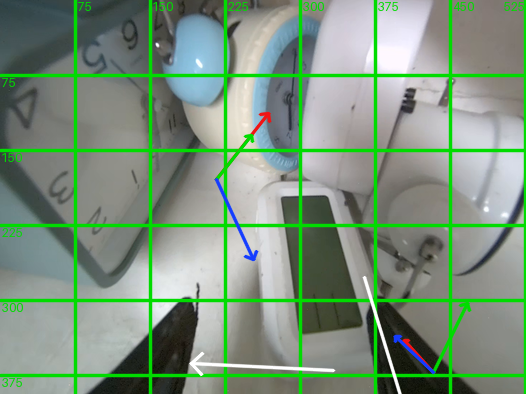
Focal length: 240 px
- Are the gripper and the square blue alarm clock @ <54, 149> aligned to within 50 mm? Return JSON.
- {"estimate": false}
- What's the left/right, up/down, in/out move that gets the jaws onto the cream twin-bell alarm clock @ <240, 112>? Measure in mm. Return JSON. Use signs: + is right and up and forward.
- {"right_mm": -20, "up_mm": 63, "forward_mm": 48}
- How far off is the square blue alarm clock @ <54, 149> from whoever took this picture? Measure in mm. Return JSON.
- {"estimate_mm": 74}
